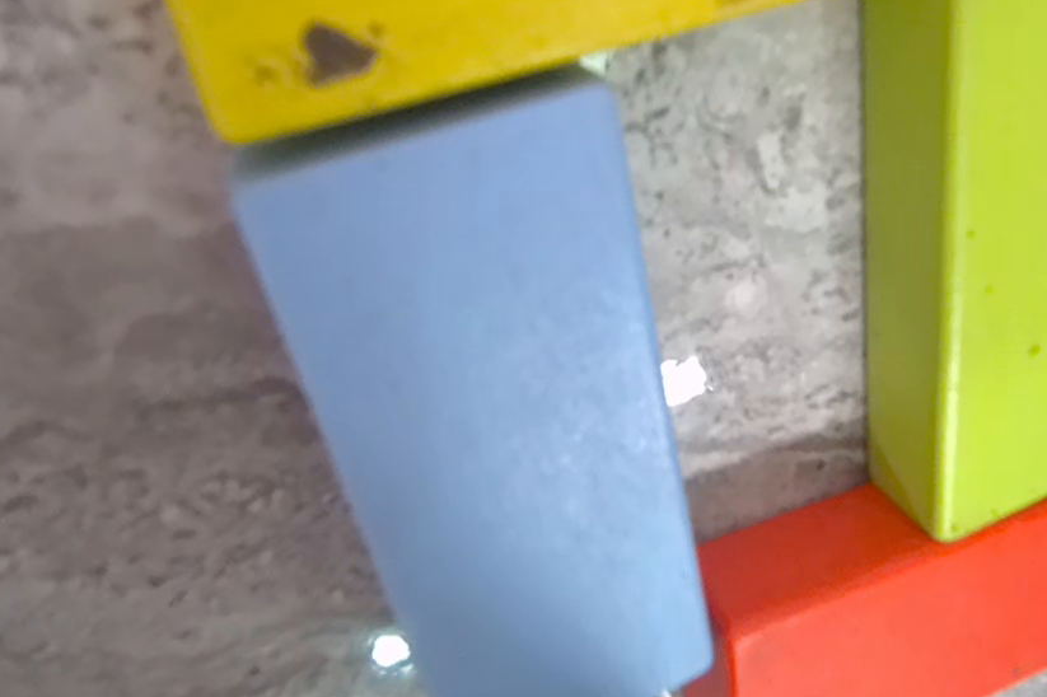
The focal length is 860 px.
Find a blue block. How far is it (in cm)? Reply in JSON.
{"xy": [436, 229], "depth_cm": 6.3}
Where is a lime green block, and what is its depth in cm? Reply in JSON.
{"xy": [1031, 48], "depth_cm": 7.9}
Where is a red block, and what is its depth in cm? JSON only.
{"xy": [878, 626], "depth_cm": 10.2}
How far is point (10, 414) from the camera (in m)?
0.070
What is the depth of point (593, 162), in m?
0.066
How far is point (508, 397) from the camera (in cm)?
7.1
